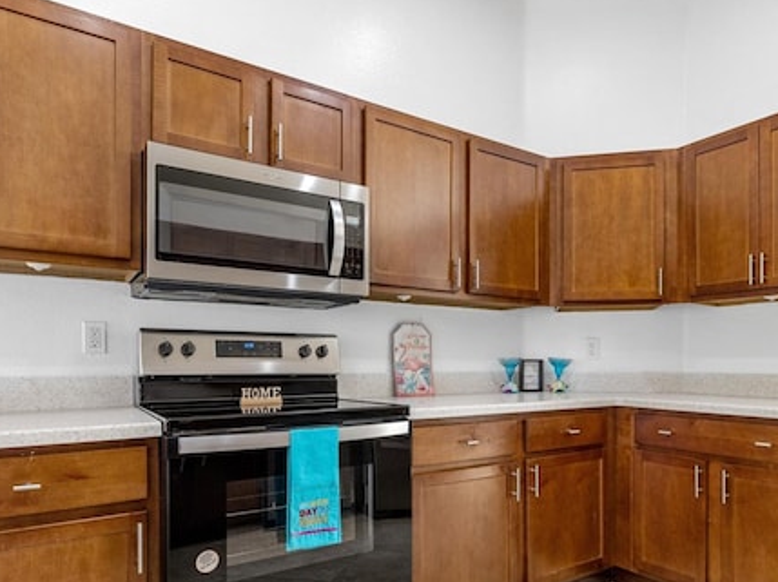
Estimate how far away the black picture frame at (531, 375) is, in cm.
335.5
